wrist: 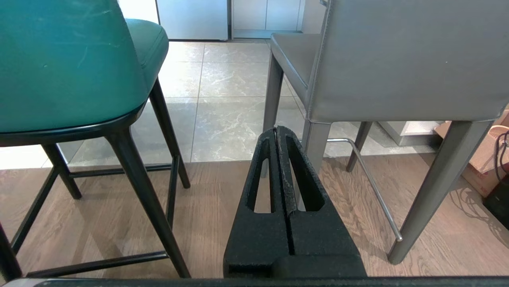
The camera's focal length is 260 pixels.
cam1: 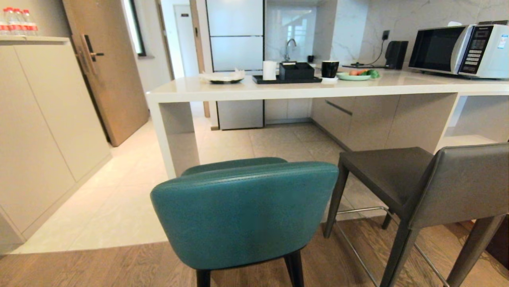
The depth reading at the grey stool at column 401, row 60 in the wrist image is forty centimetres.
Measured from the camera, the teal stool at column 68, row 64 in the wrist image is thirty-one centimetres away.
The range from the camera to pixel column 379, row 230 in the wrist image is ninety-one centimetres.
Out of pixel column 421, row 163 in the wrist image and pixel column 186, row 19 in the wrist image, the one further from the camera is pixel column 186, row 19 in the wrist image.
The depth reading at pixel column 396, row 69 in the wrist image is forty-one centimetres.
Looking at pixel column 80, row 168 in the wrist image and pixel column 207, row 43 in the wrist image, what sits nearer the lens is pixel column 80, row 168 in the wrist image.
